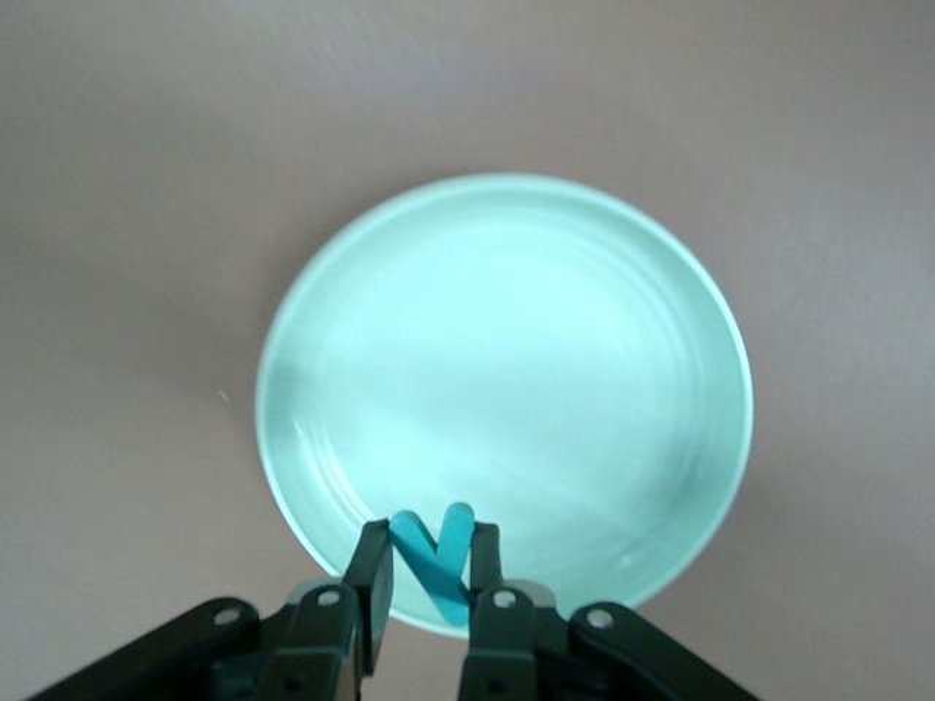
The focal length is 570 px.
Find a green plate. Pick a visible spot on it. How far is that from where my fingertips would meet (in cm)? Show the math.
Where the fingertips would meet: pixel (433, 558), depth ≈ 16.4 cm
Green plate: pixel (504, 343), depth ≈ 23.6 cm
Forward = object depth − fingertip depth = 23.6 − 16.4 = 7.2 cm
Right of the fingertips ≈ 2.5 cm
Down from the fingertips ≈ -6.3 cm
Straight-line distance = √(forward² + right² + down²) = √(7.2² + 2.5² + (-6.3)²) = 9.9 cm
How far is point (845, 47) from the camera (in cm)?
21.1
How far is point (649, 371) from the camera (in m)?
0.236
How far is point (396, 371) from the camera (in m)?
0.240
